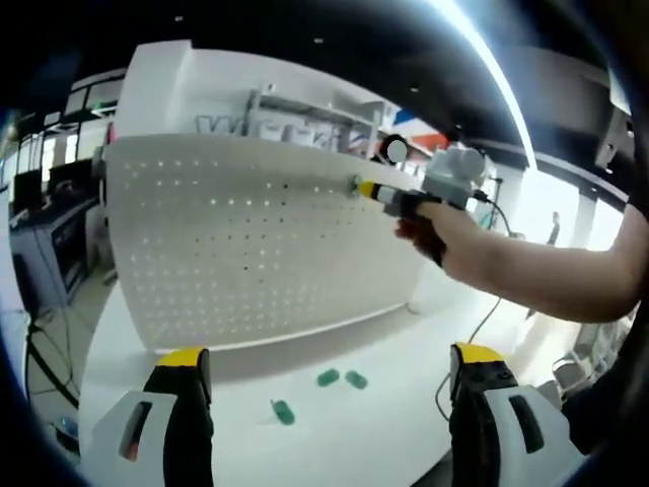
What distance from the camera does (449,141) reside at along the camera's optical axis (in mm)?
3893

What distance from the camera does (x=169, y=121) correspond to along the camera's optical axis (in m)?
1.601

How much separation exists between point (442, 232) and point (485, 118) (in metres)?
4.167

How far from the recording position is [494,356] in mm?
72

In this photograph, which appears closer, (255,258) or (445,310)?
(255,258)

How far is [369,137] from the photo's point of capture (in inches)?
102.08

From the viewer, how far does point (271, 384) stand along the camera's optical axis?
0.312 metres

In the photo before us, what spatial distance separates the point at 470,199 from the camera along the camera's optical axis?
21.1 centimetres

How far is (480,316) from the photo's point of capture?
60.8cm

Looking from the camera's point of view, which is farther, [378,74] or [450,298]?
[378,74]

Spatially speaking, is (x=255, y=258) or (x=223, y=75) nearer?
(x=255, y=258)

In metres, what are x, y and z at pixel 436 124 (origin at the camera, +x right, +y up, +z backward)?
(2.156, 2.447, -3.371)

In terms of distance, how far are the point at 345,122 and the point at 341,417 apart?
299.0 cm

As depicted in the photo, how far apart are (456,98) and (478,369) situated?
3815 millimetres

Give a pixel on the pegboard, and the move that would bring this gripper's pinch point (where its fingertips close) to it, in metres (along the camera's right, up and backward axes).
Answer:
(243, 244), offset (-0.121, 0.056, -0.177)

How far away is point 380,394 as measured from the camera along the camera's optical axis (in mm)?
323

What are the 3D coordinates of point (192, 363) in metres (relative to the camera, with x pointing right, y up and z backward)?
(-0.063, -0.054, -0.075)

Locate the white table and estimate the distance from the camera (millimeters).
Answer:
(385,426), 256 millimeters

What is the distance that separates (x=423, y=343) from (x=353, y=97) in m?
3.347
